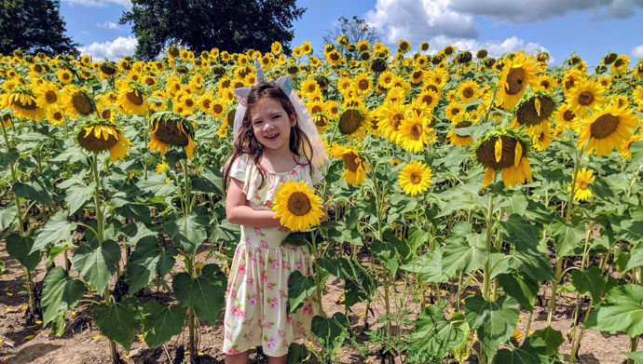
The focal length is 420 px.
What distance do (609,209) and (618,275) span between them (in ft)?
6.62

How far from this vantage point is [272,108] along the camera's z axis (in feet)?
7.14

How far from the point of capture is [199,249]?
14.2 feet

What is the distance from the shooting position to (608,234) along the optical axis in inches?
80.1

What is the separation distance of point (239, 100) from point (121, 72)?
6698 millimetres

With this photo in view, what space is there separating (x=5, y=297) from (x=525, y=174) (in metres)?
3.97

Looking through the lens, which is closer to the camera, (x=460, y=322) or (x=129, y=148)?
(x=460, y=322)

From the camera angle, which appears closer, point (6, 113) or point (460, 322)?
point (460, 322)

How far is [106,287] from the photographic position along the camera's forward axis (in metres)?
2.22

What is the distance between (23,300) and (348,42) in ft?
22.5

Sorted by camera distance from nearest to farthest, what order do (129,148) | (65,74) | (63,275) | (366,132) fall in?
(63,275)
(129,148)
(366,132)
(65,74)

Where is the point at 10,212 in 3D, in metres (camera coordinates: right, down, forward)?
(-2.03, 0.20, 2.74)

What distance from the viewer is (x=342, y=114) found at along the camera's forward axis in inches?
108

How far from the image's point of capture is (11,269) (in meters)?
3.96

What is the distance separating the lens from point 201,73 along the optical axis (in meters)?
8.57

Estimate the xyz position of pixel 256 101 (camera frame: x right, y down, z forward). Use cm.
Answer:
(-34, -43, 222)

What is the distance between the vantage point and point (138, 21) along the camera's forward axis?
28.7 m

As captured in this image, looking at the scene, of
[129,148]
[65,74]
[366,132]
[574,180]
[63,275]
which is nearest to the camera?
[574,180]

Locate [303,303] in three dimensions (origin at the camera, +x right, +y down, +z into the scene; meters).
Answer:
(-0.10, 0.67, 2.32)

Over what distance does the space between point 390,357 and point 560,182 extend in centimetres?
132

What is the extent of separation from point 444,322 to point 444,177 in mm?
1172

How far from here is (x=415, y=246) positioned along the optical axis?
2.43 m

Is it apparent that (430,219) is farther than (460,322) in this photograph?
Yes
